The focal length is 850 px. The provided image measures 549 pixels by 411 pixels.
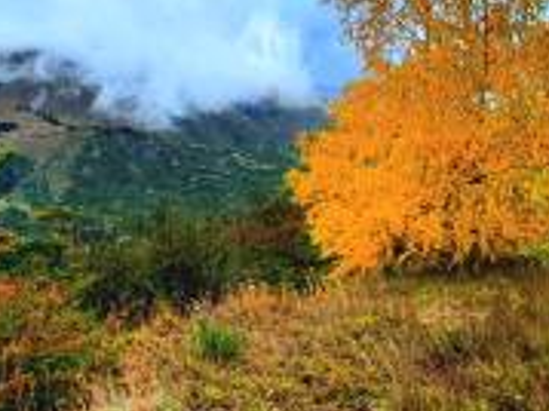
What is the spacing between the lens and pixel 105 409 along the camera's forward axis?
6051mm

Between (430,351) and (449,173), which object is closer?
(430,351)

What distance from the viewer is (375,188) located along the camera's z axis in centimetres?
1127

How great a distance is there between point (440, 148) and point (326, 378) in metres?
4.83

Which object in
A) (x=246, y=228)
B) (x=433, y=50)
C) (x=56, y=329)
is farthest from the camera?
(x=246, y=228)

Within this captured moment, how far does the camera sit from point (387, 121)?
11306 mm

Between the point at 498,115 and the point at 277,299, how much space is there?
3665mm

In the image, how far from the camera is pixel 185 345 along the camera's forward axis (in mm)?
8297

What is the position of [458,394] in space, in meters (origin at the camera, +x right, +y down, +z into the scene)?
(1.34, 1.41, 7.00)

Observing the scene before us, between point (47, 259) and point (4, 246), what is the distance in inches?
32.2

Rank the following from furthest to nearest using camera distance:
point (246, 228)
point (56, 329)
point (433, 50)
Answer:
point (246, 228)
point (433, 50)
point (56, 329)

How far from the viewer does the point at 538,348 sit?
823 cm

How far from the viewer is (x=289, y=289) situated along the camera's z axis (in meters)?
11.6

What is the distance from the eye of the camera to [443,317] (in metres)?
9.53

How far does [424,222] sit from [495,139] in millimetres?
1370

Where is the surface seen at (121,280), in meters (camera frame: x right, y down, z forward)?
(-2.18, 1.04, 11.88)

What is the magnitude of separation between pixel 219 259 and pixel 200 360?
485cm

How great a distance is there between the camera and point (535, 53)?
37.0ft

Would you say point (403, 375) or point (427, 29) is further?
point (427, 29)

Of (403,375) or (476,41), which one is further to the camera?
(476,41)

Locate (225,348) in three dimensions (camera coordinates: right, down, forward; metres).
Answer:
(-0.49, 1.28, 7.95)

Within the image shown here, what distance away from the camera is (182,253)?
489 inches

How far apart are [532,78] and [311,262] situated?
16.2 ft
